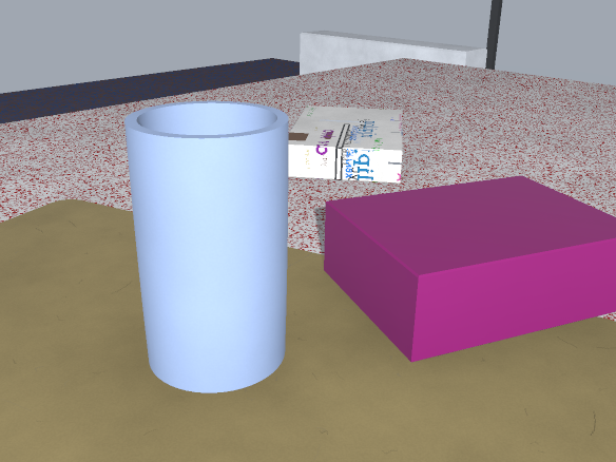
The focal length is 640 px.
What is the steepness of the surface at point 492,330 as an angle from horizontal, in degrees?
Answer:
90°
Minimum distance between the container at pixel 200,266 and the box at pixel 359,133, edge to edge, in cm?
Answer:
20.6cm
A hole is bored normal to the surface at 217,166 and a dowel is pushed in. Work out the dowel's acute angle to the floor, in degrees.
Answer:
0°
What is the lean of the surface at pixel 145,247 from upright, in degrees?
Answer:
1°
